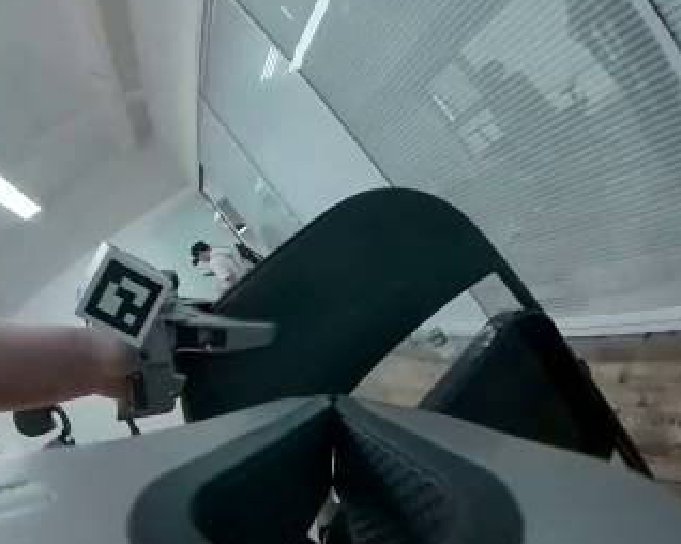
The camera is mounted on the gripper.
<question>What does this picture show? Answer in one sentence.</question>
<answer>A tilted indoor view shows a large dark curved panel held by a second gripper with a black-and-white square marker, with a person in a cap in the background and a glass wall with blinds.</answer>
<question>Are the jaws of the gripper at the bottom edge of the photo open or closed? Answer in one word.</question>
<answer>Closed</answer>
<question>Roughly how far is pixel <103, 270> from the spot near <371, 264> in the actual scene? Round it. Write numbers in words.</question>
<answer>twelve inches</answer>
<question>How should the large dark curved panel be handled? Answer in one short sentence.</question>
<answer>Grip it firmly by its edge and move it slowly so it doesn't slip or hit anything nearby.</answer>
